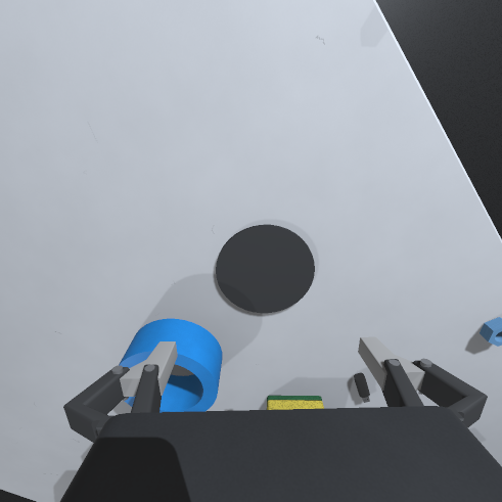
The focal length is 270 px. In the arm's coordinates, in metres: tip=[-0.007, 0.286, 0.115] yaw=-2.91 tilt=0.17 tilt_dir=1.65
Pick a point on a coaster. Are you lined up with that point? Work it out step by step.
Coaster: pixel (265, 269)
Spot straight below the gripper: (262, 259)
Offset right in the picture ~ 0.003 m
Offset up in the picture ~ -0.011 m
Picture right, in the arm's axes = (cos(yaw), sin(yaw)) = (cos(-2.91), sin(-2.91)) = (-0.973, -0.230)
Picture up, in the arm's axes = (-sin(yaw), cos(yaw)) = (0.230, -0.973)
Move = offset right * picture right + offset up * picture up = 0.003 * (-0.973, -0.230) + (-0.011) * (0.230, -0.973) = (-0.005, 0.010) m
Goal = tip + move = (-0.007, 0.286) + (-0.005, 0.010) = (-0.012, 0.296) m
Distance to move = sqrt((-0.005)**2 + 0.010**2) = 0.011 m
Lined up (within 0.02 m)? 0.011 < 0.02, so yes
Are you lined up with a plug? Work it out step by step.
Plug: pixel (362, 386)
Spot straight below the gripper: (262, 259)
Offset right in the picture ~ 0.123 m
Offset up in the picture ~ -0.170 m
Picture right, in the arm's axes = (cos(yaw), sin(yaw)) = (cos(-2.91), sin(-2.91)) = (-0.973, -0.230)
Picture up, in the arm's axes = (-sin(yaw), cos(yaw)) = (0.230, -0.973)
Move = offset right * picture right + offset up * picture up = 0.123 * (-0.973, -0.230) + (-0.170) * (0.230, -0.973) = (-0.159, 0.137) m
Goal = tip + move = (-0.007, 0.286) + (-0.159, 0.137) = (-0.166, 0.423) m
Distance to move = sqrt((-0.159)**2 + 0.137**2) = 0.210 m
Lined up (within 0.02 m)? 0.210 >= 0.02, so no
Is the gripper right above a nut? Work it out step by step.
Nut: pixel (497, 326)
Spot straight below the gripper: (262, 259)
Offset right in the picture ~ 0.243 m
Offset up in the picture ~ -0.076 m
Picture right, in the arm's axes = (cos(yaw), sin(yaw)) = (cos(-2.91), sin(-2.91)) = (-0.973, -0.230)
Picture up, in the arm's axes = (-sin(yaw), cos(yaw)) = (0.230, -0.973)
Move = offset right * picture right + offset up * picture up = 0.243 * (-0.973, -0.230) + (-0.076) * (0.230, -0.973) = (-0.254, 0.018) m
Goal = tip + move = (-0.007, 0.286) + (-0.254, 0.018) = (-0.261, 0.304) m
Distance to move = sqrt((-0.254)**2 + 0.018**2) = 0.255 m
Lined up (within 0.02 m)? 0.255 >= 0.02, so no
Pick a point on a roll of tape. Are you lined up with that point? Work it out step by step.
Roll of tape: pixel (191, 356)
Spot straight below the gripper: (262, 259)
Offset right in the picture ~ -0.068 m
Offset up in the picture ~ -0.083 m
Picture right, in the arm's axes = (cos(yaw), sin(yaw)) = (cos(-2.91), sin(-2.91)) = (-0.973, -0.230)
Picture up, in the arm's axes = (-sin(yaw), cos(yaw)) = (0.230, -0.973)
Move = offset right * picture right + offset up * picture up = -0.068 * (-0.973, -0.230) + (-0.083) * (0.230, -0.973) = (0.047, 0.096) m
Goal = tip + move = (-0.007, 0.286) + (0.047, 0.096) = (0.040, 0.382) m
Distance to move = sqrt(0.047**2 + 0.096**2) = 0.107 m
Lined up (within 0.02 m)? 0.107 >= 0.02, so no
